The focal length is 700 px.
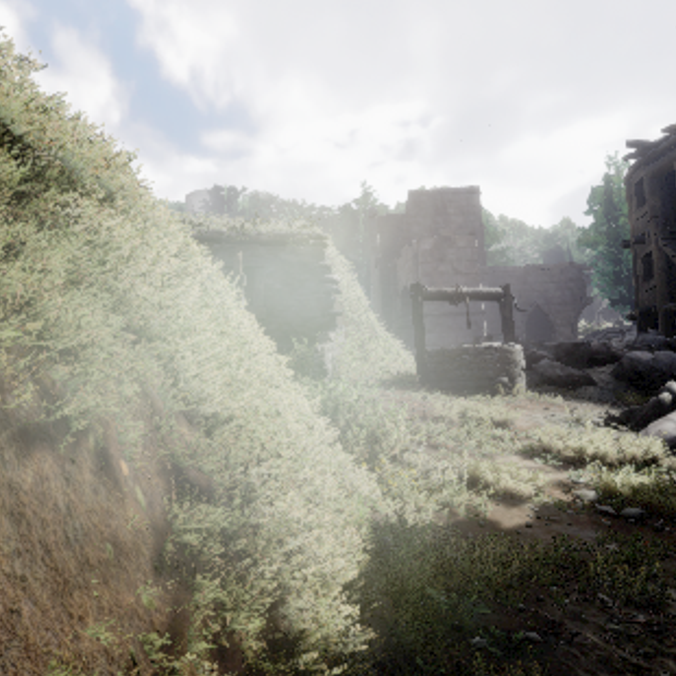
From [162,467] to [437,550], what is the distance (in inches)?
122

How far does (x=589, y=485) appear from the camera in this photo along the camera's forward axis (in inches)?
300

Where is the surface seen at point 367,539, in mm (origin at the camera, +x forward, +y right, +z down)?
(4751, 180, 1278)

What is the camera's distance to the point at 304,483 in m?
4.19

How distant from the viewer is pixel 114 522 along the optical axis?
7.97 ft

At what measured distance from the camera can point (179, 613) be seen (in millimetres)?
2555

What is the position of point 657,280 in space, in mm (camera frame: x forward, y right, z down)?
(25349, 11363, -2196)

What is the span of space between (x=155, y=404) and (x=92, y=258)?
2.19 ft

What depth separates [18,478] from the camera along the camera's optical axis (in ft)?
6.81

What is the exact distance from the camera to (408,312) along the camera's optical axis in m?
36.7

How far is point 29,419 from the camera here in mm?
2199

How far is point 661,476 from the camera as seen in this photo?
7787 mm

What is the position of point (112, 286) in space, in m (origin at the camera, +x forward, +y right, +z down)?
(2.94, -0.97, -0.23)

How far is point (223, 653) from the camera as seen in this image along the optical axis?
2.62m

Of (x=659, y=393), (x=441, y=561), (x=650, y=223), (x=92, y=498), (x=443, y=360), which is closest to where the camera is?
(x=92, y=498)

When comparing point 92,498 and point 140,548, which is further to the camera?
point 140,548

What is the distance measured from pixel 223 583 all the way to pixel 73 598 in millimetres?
631

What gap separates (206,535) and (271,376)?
118 inches

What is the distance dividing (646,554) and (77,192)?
505 cm

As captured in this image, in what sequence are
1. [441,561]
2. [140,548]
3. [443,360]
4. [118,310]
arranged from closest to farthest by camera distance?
1. [140,548]
2. [118,310]
3. [441,561]
4. [443,360]

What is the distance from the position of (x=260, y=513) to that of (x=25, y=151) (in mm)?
1847

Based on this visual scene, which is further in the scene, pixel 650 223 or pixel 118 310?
pixel 650 223

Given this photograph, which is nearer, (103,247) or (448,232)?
(103,247)
